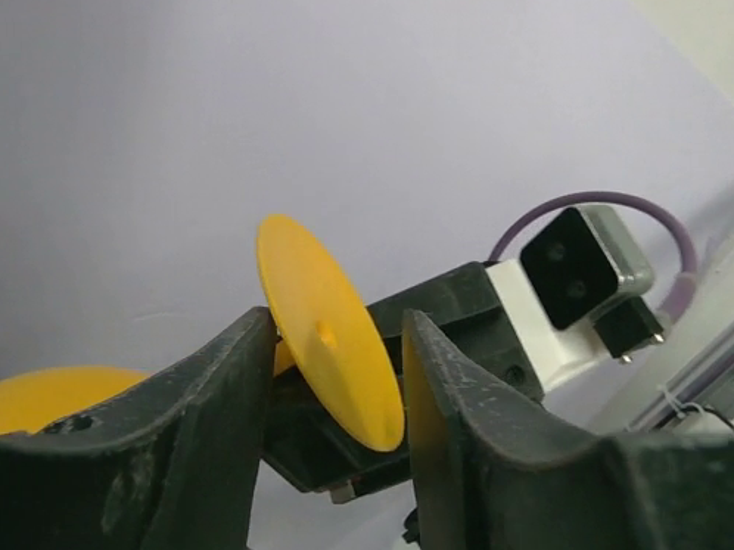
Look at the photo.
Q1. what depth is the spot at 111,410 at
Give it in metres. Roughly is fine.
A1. ~0.08 m

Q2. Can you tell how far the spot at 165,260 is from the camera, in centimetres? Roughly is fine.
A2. ~71 cm

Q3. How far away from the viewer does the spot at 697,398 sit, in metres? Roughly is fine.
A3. ~0.68 m

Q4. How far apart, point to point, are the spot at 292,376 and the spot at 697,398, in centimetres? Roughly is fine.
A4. ~66 cm

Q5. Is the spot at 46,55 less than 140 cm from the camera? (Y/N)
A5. Y

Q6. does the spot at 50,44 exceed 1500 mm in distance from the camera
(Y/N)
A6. N

